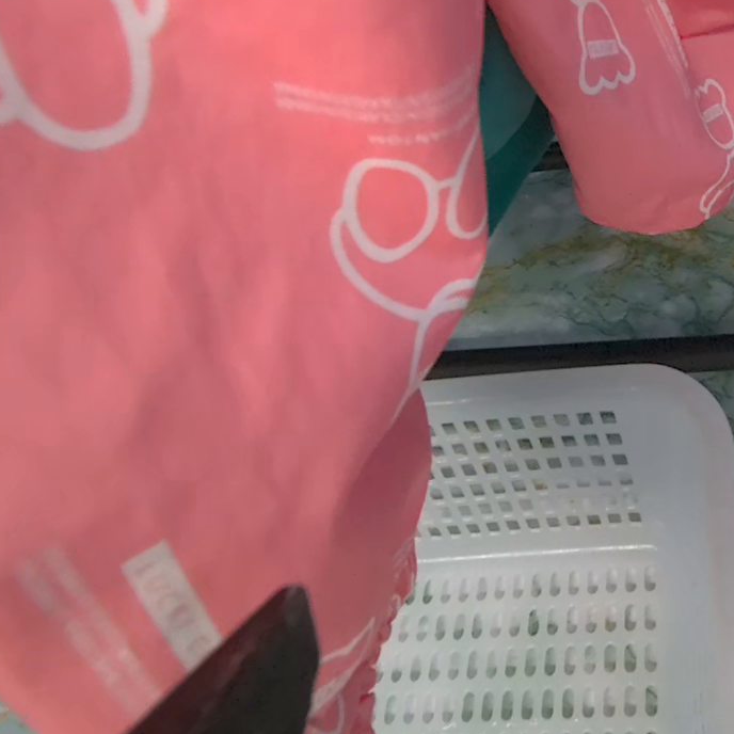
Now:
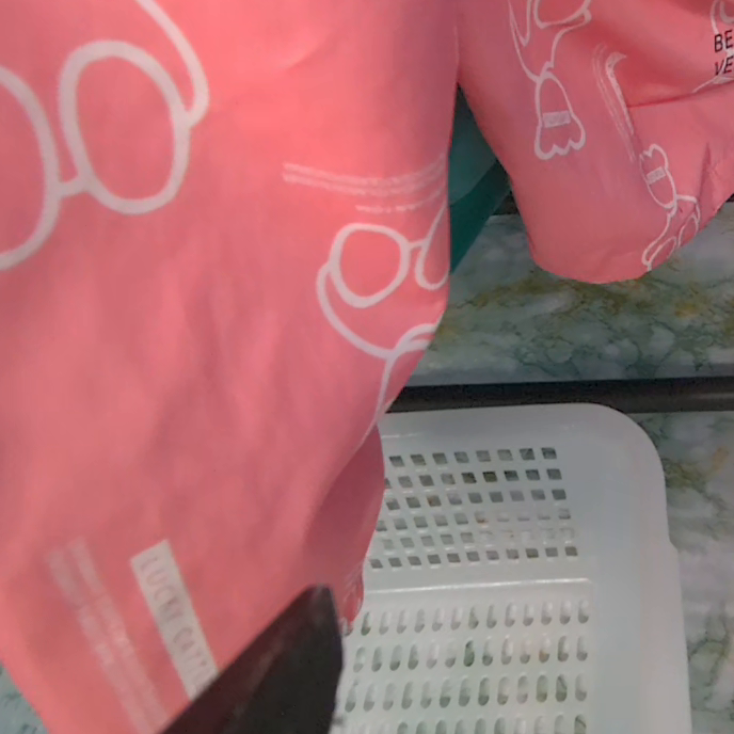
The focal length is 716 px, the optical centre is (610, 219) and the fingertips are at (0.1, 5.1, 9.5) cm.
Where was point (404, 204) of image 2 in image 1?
[426, 132]
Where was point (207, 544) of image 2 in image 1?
[215, 542]
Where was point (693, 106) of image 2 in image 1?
out of view
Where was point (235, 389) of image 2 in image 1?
[237, 363]
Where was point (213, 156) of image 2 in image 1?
[184, 75]
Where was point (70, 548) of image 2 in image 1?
[44, 558]
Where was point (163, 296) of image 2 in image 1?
[137, 252]
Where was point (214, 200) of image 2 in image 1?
[191, 132]
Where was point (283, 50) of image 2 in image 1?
out of view
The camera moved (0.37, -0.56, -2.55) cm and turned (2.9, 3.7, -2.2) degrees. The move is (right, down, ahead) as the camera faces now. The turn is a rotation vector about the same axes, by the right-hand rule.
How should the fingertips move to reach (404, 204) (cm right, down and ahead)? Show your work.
Same point in image 1: (426, 132)
Lens distortion: small, but non-square pixels can throw off triangulation
Depth ≈ 14.2 cm
Right of the camera = (x - centre x) · depth / focal length = (404 - 610) · 14.2 / 716 = -4.1 cm
Down from the camera = (y - centre y) · depth / focal length = (204 - 219) · 14.2 / 716 = -0.3 cm
From the fingertips = (right, down, depth) - fingertips = (-4.1, -0.3, 14.2) - (0.1, 5.1, 9.5) = (-4.2, -5.4, 4.7) cm
Would the fingertips close on that exact spot? no
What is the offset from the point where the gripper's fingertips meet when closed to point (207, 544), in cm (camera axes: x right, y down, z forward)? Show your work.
Same point in image 1: (215, 542)
Lens distortion: small
With the camera's turn undone = (215, 542) rotated by (-2.9, -3.7, 2.2) degrees = (128, 583)
Parallax in x = 128 - 207 = -79 px
Pixels from centre = 128 - 610 = -482 px
Depth = (focal length · move right - pixels from centre · move ahead) / parallax = (716 · 0.37 - (-482) · (-2.55)) / (-79) = (264.92 - 1229.1) / (-79) = -964.18 / (-79) = 12.2 cm
Right of the camera ≈ -6.9 cm
Down from the camera ≈ 5.2 cm
From the fingertips = (right, down, depth) - fingertips = (-6.9, 5.2, 12.2) - (0.1, 5.1, 9.5) = (-7.0, 0.1, 2.7) cm
Would the fingertips close on that exact spot? no
